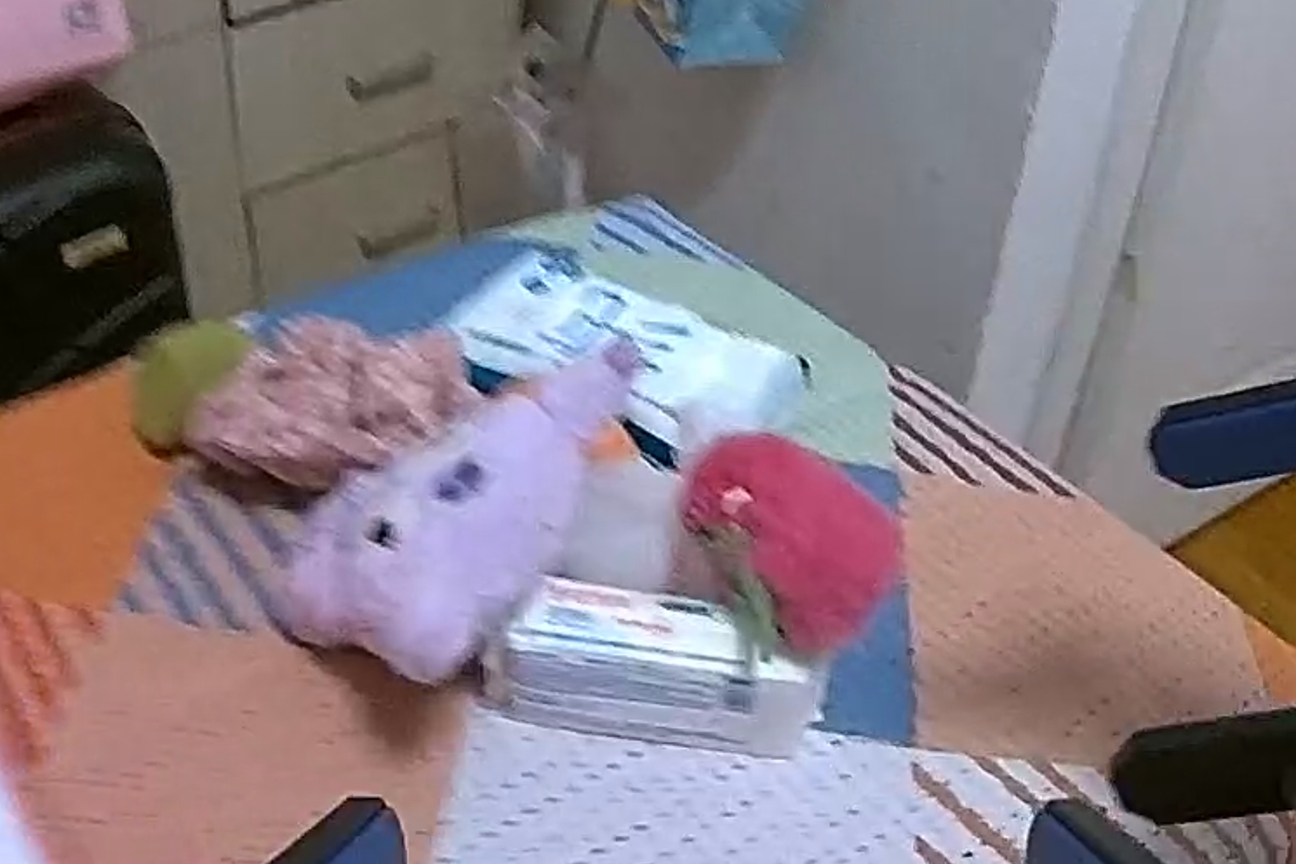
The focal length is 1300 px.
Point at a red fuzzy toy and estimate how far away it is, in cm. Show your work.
Position in the image: (792, 541)
Endpoints: (713, 442), (873, 616)
Apparent size = √((873 - 713)² + (616 - 442)²) = 236 px
Physical size ≈ 6.0 cm
Distance = focal length · physical size / apparent size = 1300 · 6.0 / 236 = 33.1 cm
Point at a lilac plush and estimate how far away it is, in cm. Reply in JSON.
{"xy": [444, 524], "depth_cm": 30.8}
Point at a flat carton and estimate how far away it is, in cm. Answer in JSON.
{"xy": [653, 680], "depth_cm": 32.9}
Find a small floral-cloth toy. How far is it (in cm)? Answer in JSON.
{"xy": [322, 393], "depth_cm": 38.3}
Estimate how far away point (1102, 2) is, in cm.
83.8
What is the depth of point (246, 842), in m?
0.314
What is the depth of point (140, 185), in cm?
88.4
